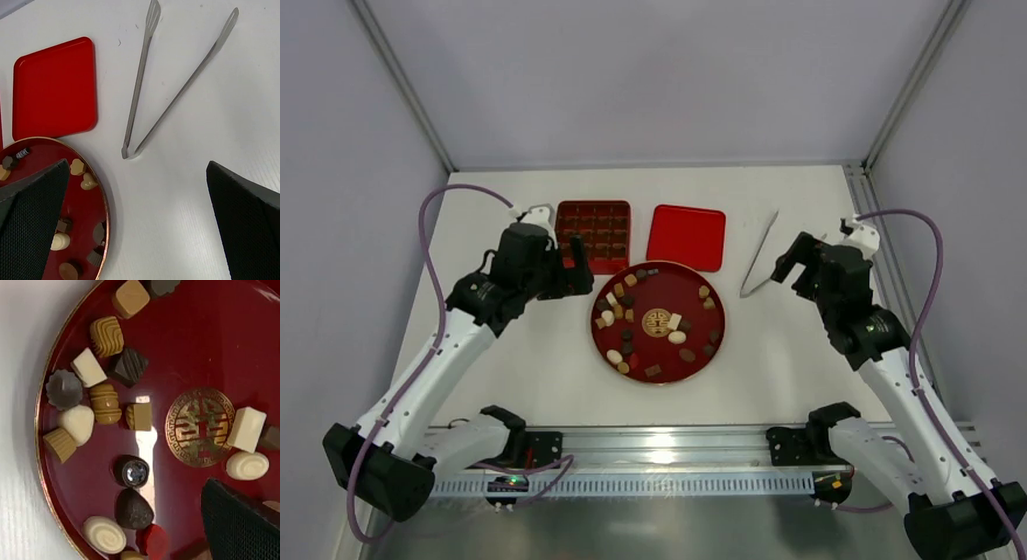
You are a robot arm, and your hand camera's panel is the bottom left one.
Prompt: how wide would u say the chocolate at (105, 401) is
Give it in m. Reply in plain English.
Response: That'd be about 0.022 meters.

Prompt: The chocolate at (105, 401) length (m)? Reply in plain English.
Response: 0.033 meters or so.

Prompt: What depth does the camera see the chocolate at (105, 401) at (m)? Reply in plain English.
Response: I'd estimate 0.338 meters.

